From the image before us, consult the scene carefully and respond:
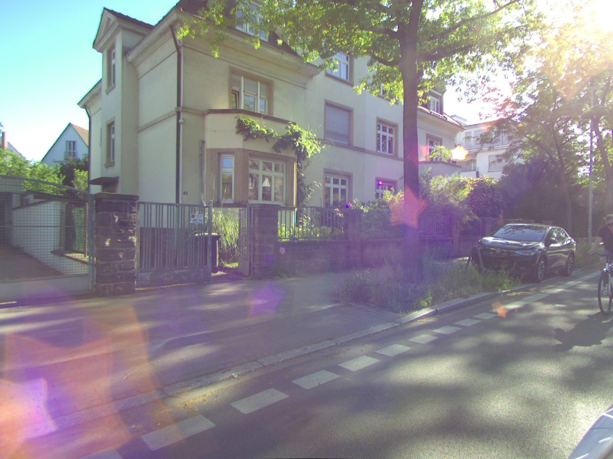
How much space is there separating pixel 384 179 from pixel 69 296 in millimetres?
17099

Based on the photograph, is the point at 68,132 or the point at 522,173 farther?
the point at 68,132

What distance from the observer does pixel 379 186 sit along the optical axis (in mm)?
21178

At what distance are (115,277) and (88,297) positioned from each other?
1.72ft

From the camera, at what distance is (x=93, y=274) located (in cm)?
695

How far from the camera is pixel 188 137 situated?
43.4 ft

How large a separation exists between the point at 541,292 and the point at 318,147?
11.0m

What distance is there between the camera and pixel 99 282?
703 centimetres

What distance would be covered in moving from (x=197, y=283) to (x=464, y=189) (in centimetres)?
2061

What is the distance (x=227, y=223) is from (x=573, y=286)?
32.3 ft

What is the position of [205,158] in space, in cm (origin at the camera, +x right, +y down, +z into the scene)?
(-363, -244, 1362)

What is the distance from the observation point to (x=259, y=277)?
9.20m

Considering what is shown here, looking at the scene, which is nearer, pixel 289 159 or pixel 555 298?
pixel 555 298

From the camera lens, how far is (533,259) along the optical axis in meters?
10.4

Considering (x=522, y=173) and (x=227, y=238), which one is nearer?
(x=227, y=238)

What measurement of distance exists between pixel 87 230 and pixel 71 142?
5608cm

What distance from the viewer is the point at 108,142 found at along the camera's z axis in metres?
17.4

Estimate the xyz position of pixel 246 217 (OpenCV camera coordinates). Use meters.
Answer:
(-1.53, -0.29, 9.71)

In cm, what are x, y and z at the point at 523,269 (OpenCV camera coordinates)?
(598, 106, 1042)

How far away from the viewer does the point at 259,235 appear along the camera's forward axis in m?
9.28

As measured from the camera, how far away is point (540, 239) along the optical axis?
36.1ft

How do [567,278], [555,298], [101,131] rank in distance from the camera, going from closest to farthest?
1. [555,298]
2. [567,278]
3. [101,131]

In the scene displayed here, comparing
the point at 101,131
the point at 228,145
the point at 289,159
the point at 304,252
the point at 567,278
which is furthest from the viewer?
the point at 101,131
